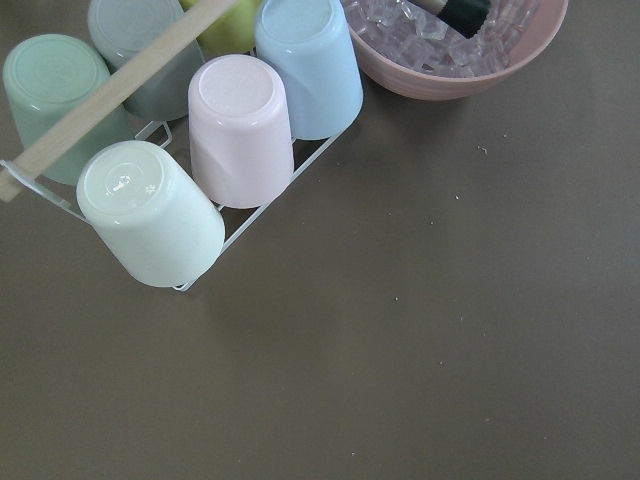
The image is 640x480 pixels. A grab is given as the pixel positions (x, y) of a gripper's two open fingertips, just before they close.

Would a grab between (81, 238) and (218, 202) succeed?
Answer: Yes

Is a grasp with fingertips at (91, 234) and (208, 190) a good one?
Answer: Yes

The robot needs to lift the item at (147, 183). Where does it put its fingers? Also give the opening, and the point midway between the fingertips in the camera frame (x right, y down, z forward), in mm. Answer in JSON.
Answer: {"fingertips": [[105, 268], [202, 162]], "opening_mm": 85, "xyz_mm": [-100, -17, 282]}

